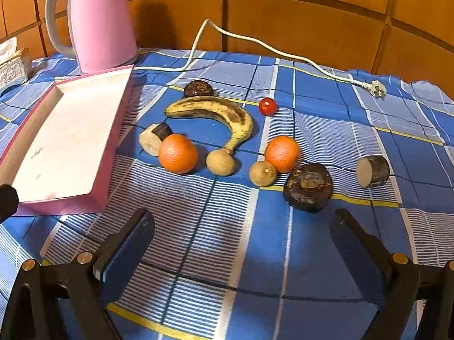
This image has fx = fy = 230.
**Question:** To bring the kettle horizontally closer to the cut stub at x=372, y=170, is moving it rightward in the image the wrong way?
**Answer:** No.

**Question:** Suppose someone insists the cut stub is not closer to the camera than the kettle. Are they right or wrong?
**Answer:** Wrong.

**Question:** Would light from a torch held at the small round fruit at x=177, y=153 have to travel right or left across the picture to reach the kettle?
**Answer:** Left.

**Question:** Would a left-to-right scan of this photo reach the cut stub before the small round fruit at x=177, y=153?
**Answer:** No.

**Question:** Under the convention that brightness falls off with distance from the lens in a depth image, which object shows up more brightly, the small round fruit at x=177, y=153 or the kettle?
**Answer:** The small round fruit.

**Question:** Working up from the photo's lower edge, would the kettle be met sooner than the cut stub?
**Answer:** No.

